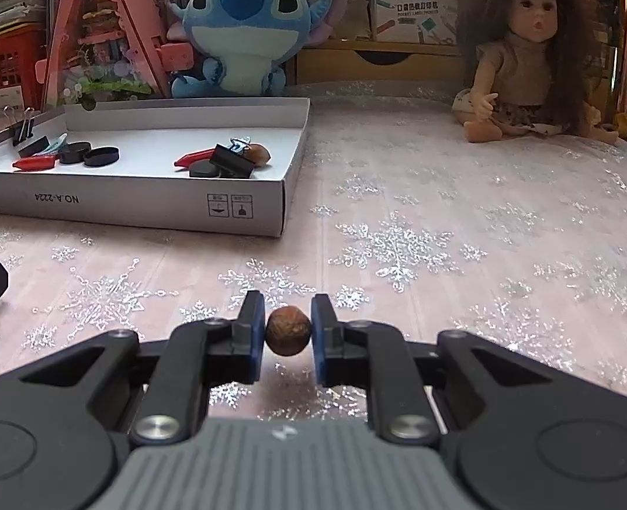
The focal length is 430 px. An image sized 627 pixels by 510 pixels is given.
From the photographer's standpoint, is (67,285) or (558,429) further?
(67,285)

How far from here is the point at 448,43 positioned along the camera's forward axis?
1.753 ft

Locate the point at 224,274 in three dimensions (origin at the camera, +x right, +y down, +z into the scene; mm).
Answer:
(-47, 11, 226)

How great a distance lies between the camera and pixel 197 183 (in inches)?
9.47

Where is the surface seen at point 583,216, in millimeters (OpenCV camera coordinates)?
(207, -23, 286)

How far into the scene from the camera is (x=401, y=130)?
0.45 m

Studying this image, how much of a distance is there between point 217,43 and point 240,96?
0.07m

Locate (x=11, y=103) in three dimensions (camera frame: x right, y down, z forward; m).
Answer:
(-0.471, -0.222, 0.530)

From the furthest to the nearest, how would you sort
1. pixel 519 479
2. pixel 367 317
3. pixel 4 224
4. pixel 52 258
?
pixel 4 224, pixel 52 258, pixel 367 317, pixel 519 479

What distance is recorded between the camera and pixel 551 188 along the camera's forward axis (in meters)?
0.33

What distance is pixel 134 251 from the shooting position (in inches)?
9.38

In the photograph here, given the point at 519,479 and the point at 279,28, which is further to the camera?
the point at 279,28

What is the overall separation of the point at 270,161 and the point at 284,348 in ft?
0.86

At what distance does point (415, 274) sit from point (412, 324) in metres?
0.04

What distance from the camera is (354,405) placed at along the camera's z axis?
0.16 m

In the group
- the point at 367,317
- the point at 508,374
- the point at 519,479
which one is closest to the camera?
the point at 519,479

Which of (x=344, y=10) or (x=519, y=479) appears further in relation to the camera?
(x=344, y=10)

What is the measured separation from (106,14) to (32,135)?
0.17 meters

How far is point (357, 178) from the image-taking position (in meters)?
0.34

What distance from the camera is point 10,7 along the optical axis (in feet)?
1.46

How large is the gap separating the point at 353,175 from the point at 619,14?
55.3 cm

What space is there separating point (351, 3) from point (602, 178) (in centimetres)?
39.8

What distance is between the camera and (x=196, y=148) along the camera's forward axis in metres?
0.39
